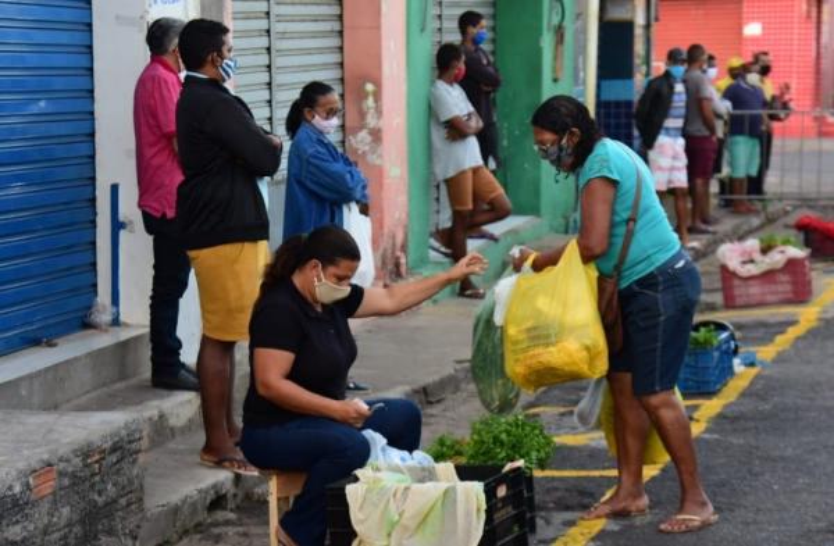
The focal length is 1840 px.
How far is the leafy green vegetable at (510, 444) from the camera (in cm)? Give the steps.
Endpoints: (468, 436), (554, 443)
Actual size ≈ 35.4 cm
Apparent size = √((554 - 468)² + (443 - 436)²) = 86 px
Distance = focal length · actual size / apparent size = 1840 · 35.4 / 86 = 757.4 cm
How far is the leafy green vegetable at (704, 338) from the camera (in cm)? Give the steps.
Endpoints: (690, 336), (719, 336)
Actual size ≈ 16.2 cm
Apparent size = 719 - 690 = 29 px
Distance = focal length · actual size / apparent size = 1840 · 16.2 / 29 = 1027.9 cm
